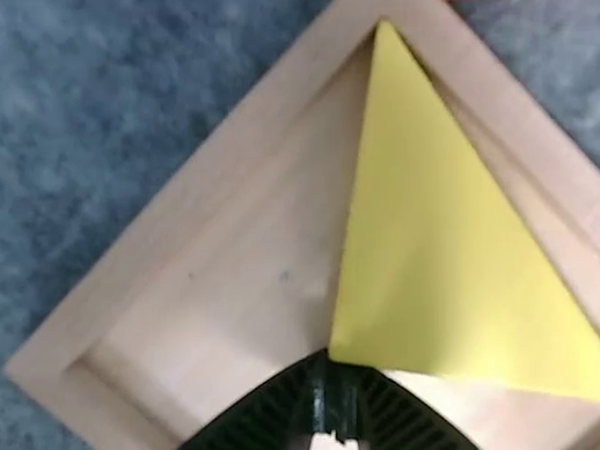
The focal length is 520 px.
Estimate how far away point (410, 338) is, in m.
0.111
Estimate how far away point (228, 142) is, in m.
0.106
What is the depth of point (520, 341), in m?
0.112
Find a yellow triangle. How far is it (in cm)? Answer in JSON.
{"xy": [450, 245], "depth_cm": 10.8}
